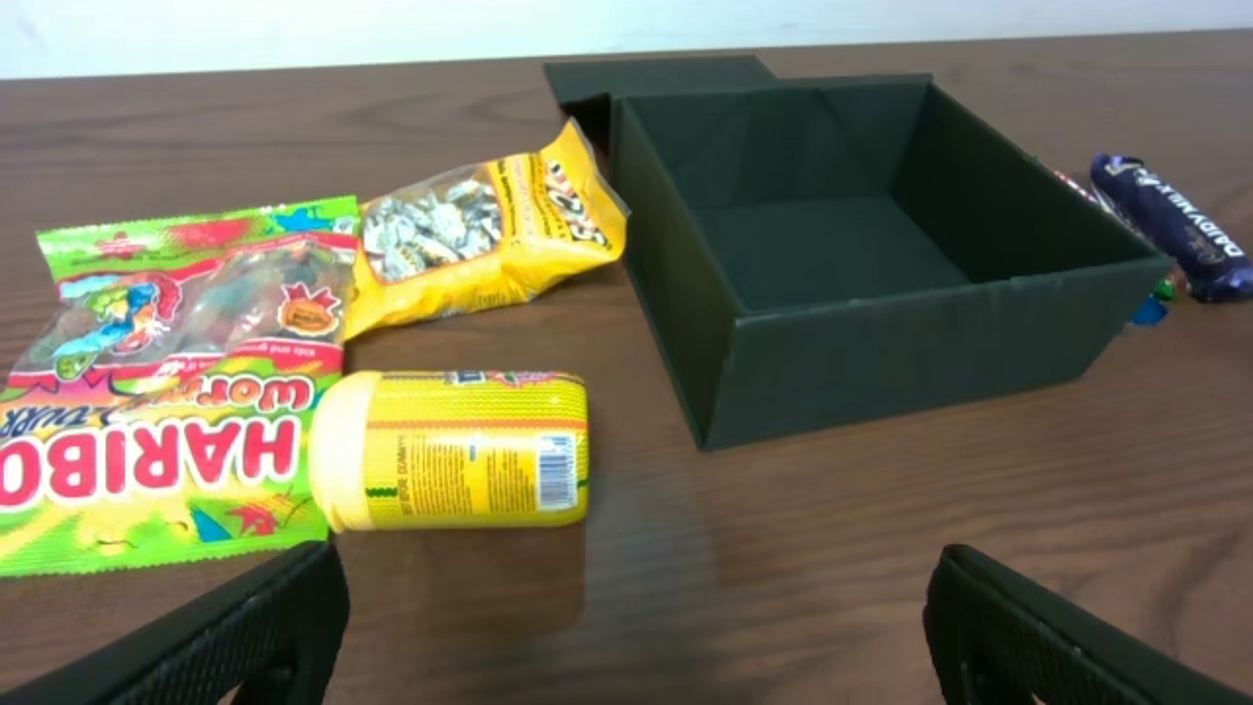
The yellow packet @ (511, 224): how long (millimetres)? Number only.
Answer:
137
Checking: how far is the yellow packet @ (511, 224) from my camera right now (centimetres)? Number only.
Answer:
32.3
